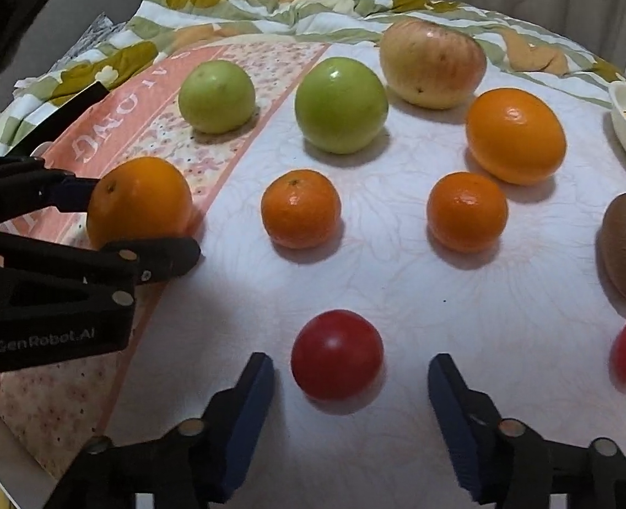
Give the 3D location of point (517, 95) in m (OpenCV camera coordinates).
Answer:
(0.103, -0.086, 0.138)

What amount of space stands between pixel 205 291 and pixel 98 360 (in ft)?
0.221

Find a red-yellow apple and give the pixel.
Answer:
(433, 64)

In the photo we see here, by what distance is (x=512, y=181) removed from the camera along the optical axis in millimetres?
151

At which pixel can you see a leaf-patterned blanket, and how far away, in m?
[259,11], 0.785 m

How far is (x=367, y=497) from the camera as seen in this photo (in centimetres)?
9.5

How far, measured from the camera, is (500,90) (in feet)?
0.473

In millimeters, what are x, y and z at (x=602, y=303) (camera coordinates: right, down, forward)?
(142, 22, 120)

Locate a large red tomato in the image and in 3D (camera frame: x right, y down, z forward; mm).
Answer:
[338,354], at (8, 32, 104)

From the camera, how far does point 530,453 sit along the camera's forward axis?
55 millimetres

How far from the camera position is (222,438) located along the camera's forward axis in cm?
7.3

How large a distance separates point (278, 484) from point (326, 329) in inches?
2.41

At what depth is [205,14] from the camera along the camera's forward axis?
2.573 feet

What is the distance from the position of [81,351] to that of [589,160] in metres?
0.295

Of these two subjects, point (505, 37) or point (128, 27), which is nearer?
point (505, 37)

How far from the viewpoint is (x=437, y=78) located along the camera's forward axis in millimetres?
175

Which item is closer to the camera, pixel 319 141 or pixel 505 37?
pixel 319 141

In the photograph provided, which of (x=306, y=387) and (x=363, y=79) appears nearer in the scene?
(x=306, y=387)

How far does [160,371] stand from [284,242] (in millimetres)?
79

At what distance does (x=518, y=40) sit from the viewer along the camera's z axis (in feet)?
1.989
